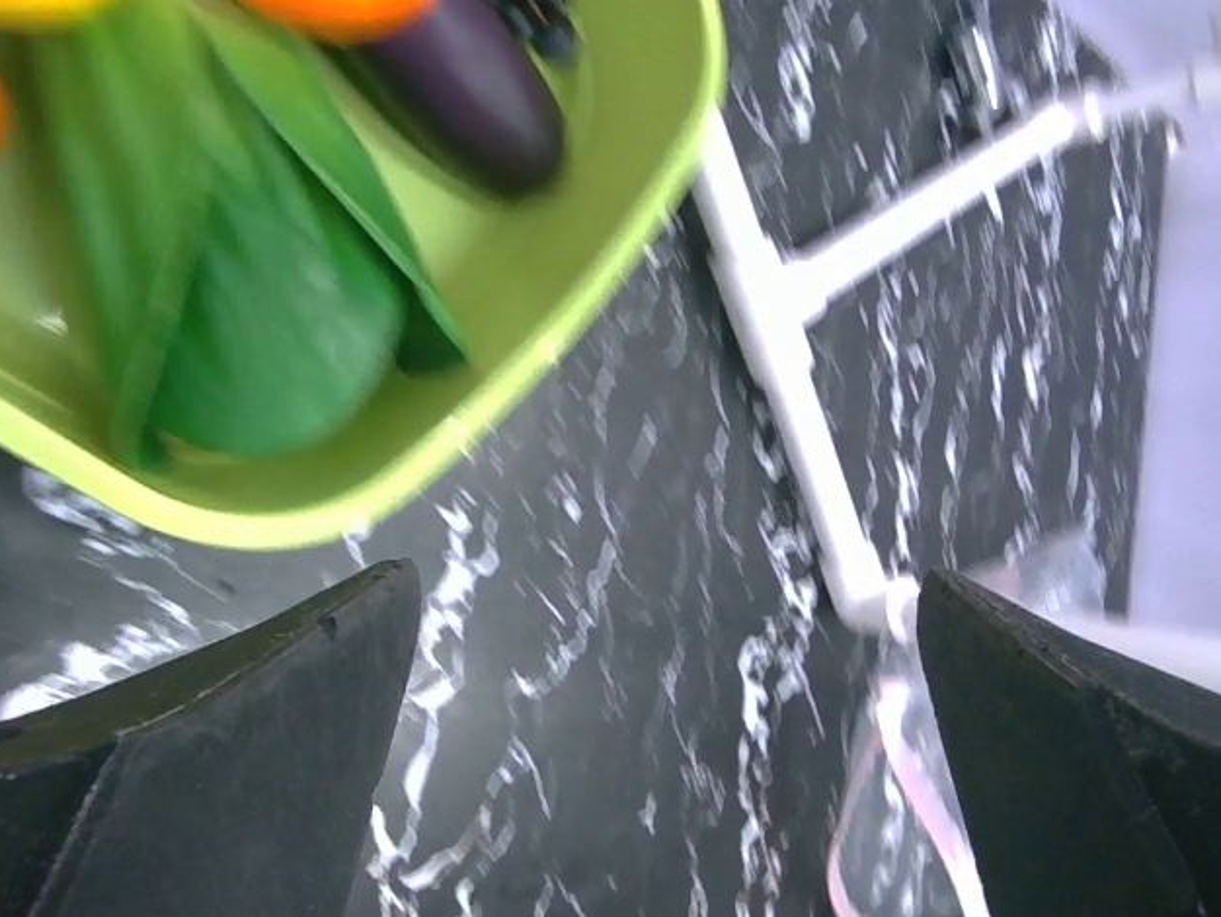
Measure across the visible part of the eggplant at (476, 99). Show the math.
Actual span ~ 4.6 cm
Endpoints: (427, 131), (534, 62)
Span in pixels = sqrt((534 - 427)**2 + (131 - 62)**2) = 127 px
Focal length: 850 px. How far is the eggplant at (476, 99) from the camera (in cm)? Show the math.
Depth = focal length * actual span / span in pixels = 850 * 4.6 / 127 = 30.8 cm
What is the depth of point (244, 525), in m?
0.22
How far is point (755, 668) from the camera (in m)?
0.47
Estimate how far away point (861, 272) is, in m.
0.47
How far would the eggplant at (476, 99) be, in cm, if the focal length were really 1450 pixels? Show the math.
Depth = focal length * actual span / span in pixels = 1450 * 4.6 / 127 = 52.5 cm
